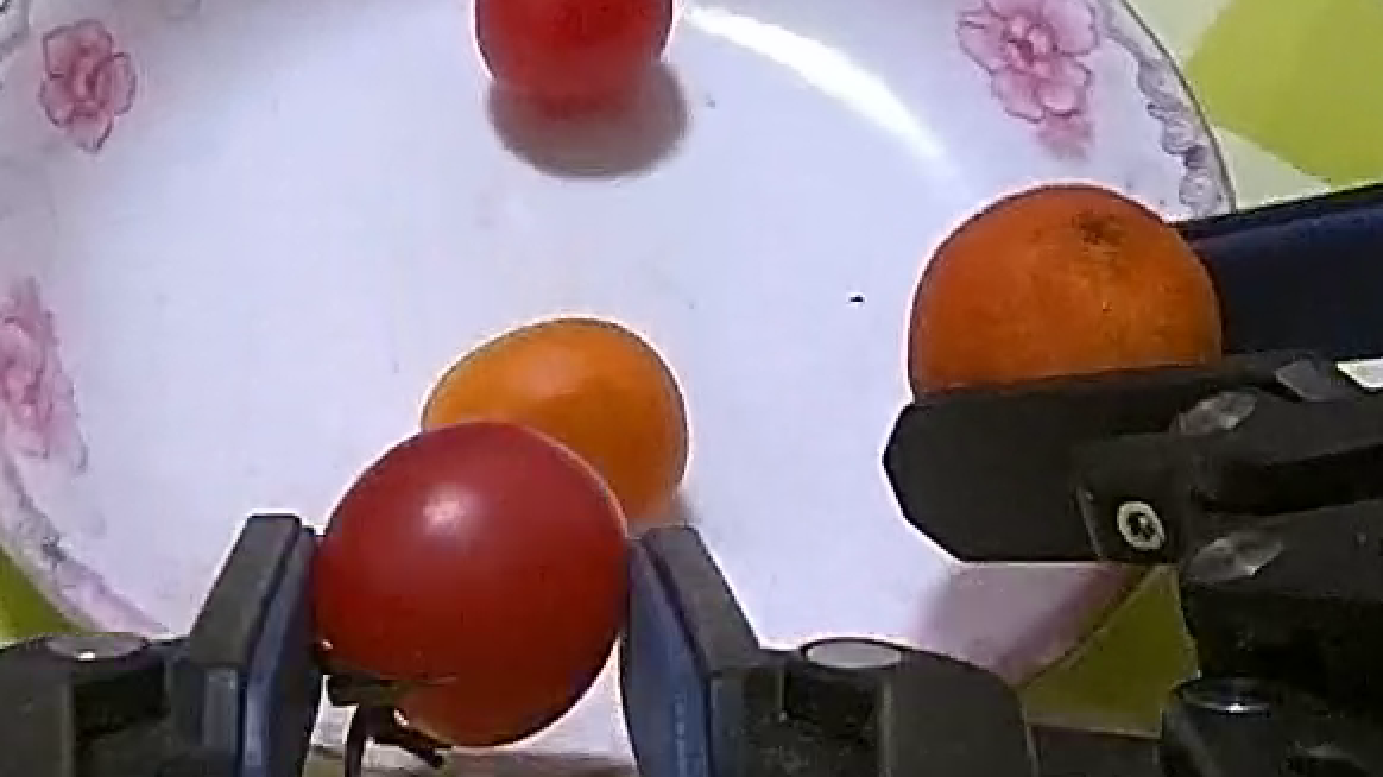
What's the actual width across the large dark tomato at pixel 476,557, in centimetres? 2.7
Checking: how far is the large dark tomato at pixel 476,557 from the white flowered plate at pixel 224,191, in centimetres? 12.9
